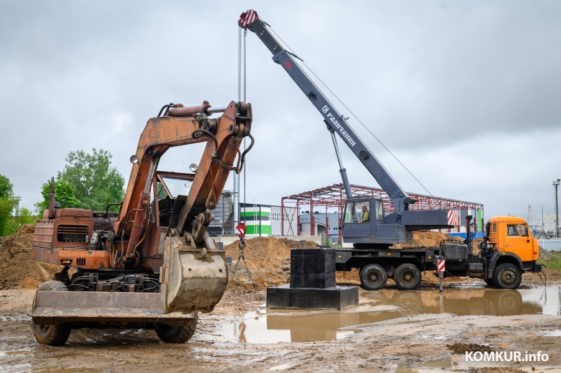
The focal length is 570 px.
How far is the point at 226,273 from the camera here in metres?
7.43

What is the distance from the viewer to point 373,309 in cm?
1450

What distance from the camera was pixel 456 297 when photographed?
17938 mm

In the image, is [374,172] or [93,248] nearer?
[93,248]

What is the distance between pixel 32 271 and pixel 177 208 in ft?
49.4

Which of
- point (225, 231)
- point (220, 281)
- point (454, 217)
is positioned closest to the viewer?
point (220, 281)

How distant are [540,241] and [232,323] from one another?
46794 mm

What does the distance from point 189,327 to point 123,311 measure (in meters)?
1.26

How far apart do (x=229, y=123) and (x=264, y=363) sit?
10.8 feet

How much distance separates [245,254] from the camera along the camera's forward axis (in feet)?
106

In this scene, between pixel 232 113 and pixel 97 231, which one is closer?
pixel 232 113

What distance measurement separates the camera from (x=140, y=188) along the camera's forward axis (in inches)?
368

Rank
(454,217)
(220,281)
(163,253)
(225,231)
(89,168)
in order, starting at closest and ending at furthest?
(220,281)
(163,253)
(454,217)
(225,231)
(89,168)

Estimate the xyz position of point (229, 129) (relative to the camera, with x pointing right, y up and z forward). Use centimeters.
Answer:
(-69, 78, 773)

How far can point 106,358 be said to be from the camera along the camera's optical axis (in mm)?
8016

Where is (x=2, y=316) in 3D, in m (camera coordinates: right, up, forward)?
(-6.19, -2.89, 12.66)

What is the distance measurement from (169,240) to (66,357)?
7.91ft

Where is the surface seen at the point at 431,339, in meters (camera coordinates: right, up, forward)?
(2.50, -2.54, 9.42)

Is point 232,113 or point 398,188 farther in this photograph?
point 398,188

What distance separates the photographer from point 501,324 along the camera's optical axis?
1135 cm

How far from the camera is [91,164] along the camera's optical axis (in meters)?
67.5

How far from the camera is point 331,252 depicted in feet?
48.2

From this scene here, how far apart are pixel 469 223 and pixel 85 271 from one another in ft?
49.5
